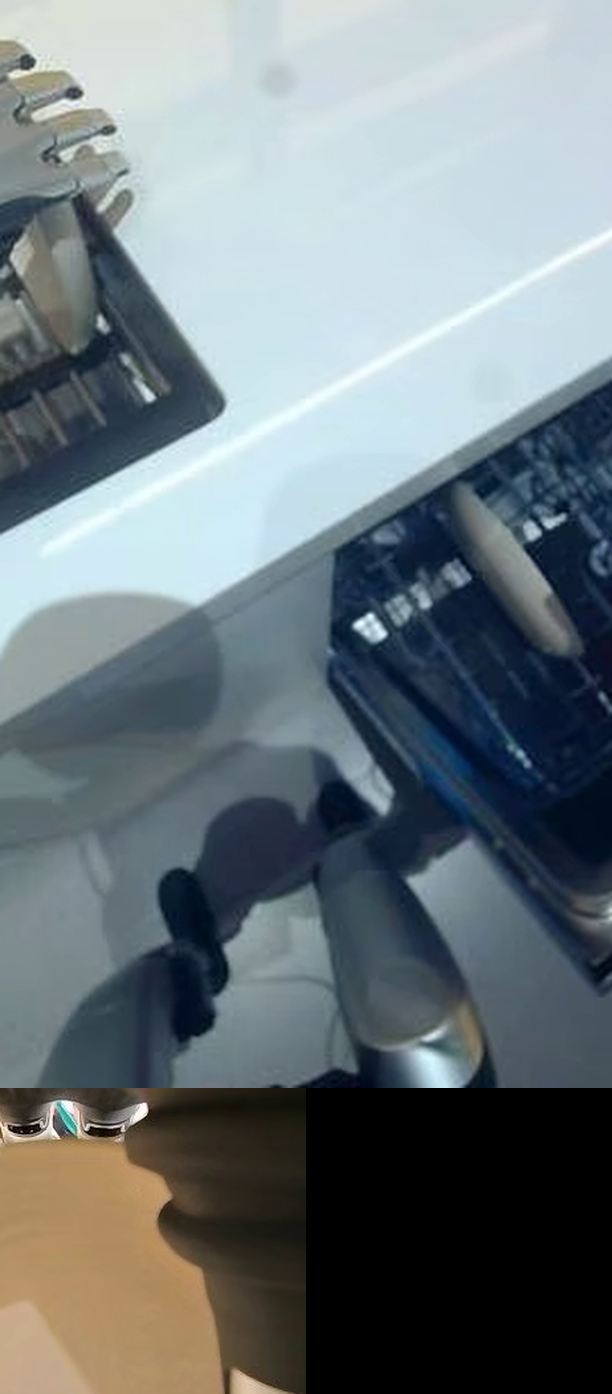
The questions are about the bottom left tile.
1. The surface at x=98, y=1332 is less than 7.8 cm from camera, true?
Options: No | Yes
No
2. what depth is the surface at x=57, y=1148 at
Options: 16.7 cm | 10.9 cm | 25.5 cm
10.9 cm
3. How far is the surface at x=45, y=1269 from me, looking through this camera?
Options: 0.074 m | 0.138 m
0.138 m
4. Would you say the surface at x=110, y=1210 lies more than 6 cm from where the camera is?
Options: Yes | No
Yes
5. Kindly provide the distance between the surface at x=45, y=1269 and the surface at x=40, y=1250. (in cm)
0.8 cm
